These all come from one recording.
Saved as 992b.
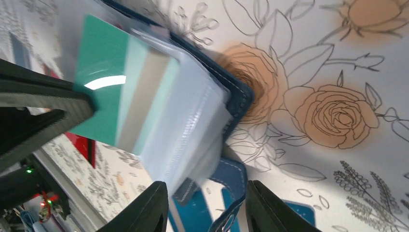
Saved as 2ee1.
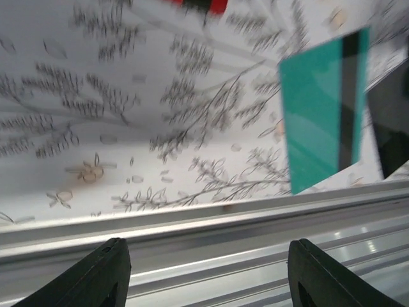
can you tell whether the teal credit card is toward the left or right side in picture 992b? Left
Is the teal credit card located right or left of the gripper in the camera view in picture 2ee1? Right
